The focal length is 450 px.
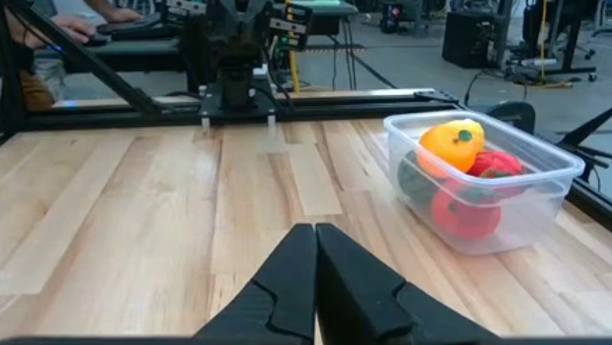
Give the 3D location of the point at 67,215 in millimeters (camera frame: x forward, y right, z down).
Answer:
(477, -261, 48)

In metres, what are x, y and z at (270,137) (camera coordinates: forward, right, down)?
(0.703, -0.057, -0.055)

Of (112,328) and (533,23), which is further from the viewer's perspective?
(533,23)

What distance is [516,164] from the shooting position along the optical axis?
0.450 metres

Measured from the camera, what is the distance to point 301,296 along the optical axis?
0.069 meters

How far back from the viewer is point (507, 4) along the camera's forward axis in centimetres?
441.7

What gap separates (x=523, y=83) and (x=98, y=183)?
4.533 meters

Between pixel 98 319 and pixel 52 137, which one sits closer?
pixel 98 319

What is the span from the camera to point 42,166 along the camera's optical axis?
1.933 feet

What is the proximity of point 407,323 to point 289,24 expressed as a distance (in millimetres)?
549

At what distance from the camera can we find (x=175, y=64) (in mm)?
1122

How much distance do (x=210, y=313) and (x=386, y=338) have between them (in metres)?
0.317

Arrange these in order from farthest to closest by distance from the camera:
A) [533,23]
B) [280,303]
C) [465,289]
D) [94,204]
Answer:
[533,23], [94,204], [465,289], [280,303]

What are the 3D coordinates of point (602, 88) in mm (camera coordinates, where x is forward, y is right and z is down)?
(4227, 2688, -763)

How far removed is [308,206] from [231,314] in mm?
444

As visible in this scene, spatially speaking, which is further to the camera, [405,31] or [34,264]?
[405,31]

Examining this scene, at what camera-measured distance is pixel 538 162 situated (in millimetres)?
448

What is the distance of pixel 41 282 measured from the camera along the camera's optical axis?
375 millimetres

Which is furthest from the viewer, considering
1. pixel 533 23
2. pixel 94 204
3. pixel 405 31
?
pixel 405 31

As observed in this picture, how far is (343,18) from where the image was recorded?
44.84 inches

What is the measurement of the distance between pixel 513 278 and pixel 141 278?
32.2 cm

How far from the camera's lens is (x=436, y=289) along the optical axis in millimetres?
384

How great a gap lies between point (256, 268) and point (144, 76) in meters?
0.908
